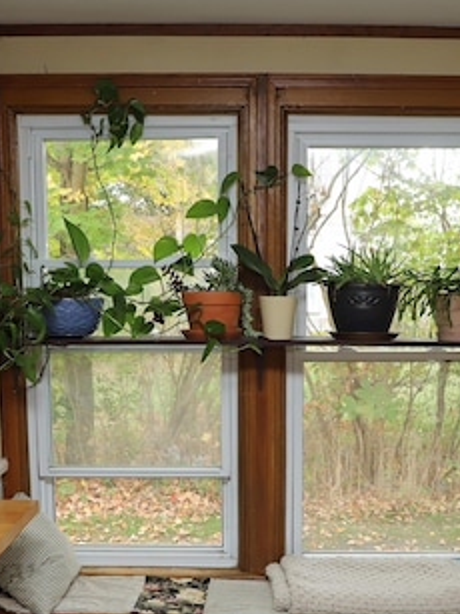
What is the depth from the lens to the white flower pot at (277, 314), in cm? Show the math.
Opposite edges: (277, 295), (277, 340)
Physical size parallel to the image plane ≈ 16.9 cm
Apparent size = 340 - 295 = 45 px
Focal length ≈ 890 px
Distance from the camera = focal length · physical size / apparent size = 890 · 16.9 / 45 = 334.2 cm
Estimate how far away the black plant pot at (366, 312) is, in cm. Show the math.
Opposite edges: (326, 298), (398, 298)
Physical size parallel to the image plane ≈ 26.4 cm
Apparent size = 398 - 326 = 72 px
Distance from the camera = focal length · physical size / apparent size = 890 · 26.4 / 72 = 326.3 cm
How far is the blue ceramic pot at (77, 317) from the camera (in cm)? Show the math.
Opposite edges: (44, 316), (100, 316)
Physical size parallel to the image plane ≈ 21.1 cm
Apparent size = 100 - 44 = 56 px
Distance from the camera = focal length · physical size / apparent size = 890 · 21.1 / 56 = 335.3 cm
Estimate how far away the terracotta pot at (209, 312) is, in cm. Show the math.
Opposite edges: (182, 304), (242, 304)
Physical size parallel to the image plane ≈ 21.9 cm
Apparent size = 242 - 182 = 60 px
Distance from the camera = focal length · physical size / apparent size = 890 · 21.9 / 60 = 324.9 cm
